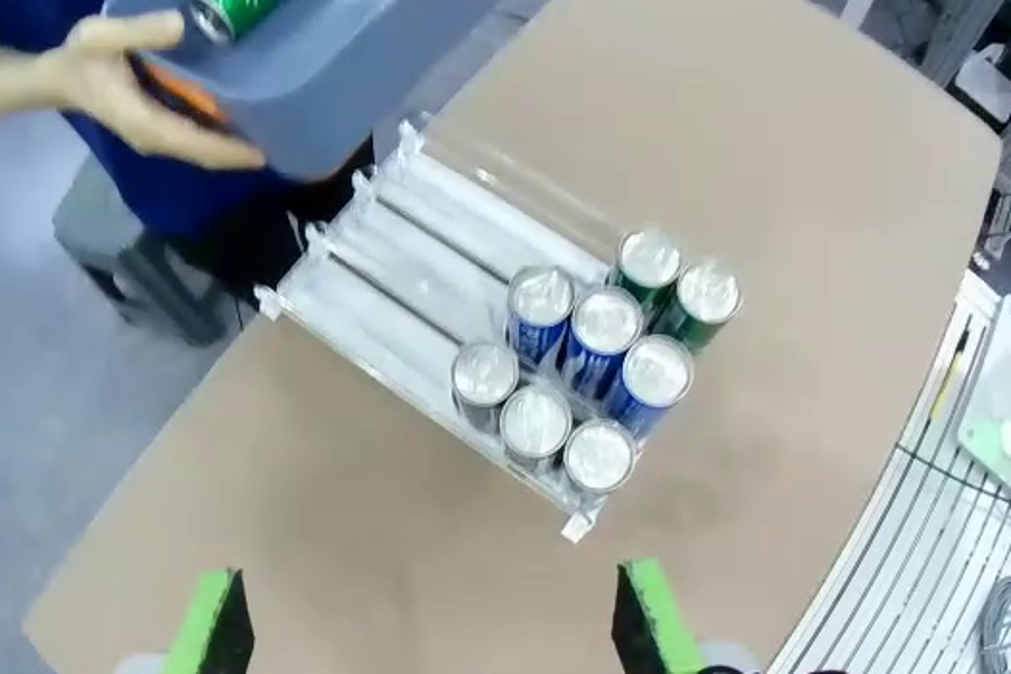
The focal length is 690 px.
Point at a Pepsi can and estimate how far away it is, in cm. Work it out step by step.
Location: (608, 317)
Endpoints: (570, 324), (623, 354)
Span in the image = √((623 - 570)² + (354 - 324)²) = 61 px
Actual span ≈ 4.5 cm
Distance from the camera = focal length · actual span / span in the image = 690 · 4.5 / 61 = 50.9 cm
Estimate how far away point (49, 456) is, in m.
1.597
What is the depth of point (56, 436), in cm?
161.2
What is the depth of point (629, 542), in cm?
58.6
